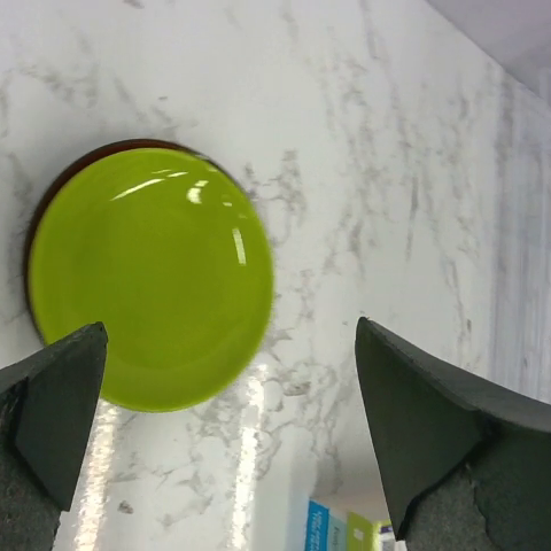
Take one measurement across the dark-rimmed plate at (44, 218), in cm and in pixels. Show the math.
True size: about 15.1 cm
Opposite edges: (62, 187), (247, 365)
Apparent size = sqrt((247 - 62)^2 + (365 - 187)^2) = 257 px
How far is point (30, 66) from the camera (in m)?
0.253
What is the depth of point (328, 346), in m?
0.366
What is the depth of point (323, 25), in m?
0.378
